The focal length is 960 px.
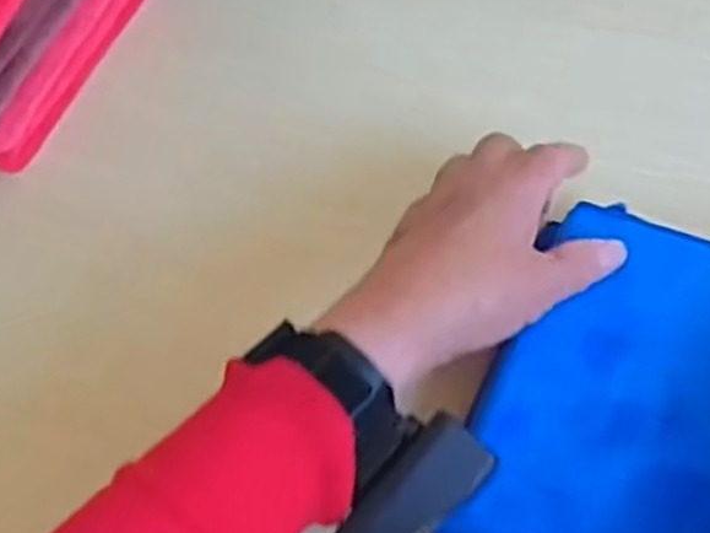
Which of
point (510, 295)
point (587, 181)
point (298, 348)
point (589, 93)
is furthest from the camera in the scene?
point (589, 93)

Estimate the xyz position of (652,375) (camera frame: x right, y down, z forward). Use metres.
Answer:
(0.126, 0.046, 0.397)

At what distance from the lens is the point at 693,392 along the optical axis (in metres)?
0.39

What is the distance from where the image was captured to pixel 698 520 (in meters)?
0.37

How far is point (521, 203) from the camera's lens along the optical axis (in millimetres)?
390

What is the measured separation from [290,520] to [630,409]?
153mm

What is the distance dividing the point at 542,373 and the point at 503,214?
7.1cm

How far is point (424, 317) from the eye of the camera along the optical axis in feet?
1.16

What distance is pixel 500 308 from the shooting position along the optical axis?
1.215ft

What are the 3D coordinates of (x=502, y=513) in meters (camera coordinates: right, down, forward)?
(0.059, 0.098, 0.373)

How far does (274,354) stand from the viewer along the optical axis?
337 mm

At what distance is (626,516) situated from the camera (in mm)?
370

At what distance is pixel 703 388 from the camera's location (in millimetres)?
393

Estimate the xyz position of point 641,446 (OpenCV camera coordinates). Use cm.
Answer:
(11.8, 7.4, 38.3)

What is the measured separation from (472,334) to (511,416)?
5.0cm

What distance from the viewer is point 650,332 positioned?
0.41 m

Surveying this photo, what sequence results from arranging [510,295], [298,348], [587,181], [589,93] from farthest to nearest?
[589,93], [587,181], [510,295], [298,348]

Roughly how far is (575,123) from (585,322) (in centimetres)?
16.7

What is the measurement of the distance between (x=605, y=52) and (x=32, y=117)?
0.32m

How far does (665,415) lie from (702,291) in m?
0.06

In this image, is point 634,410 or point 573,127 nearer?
point 634,410

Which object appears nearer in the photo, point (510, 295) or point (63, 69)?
point (510, 295)

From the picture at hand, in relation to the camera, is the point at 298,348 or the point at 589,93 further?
the point at 589,93
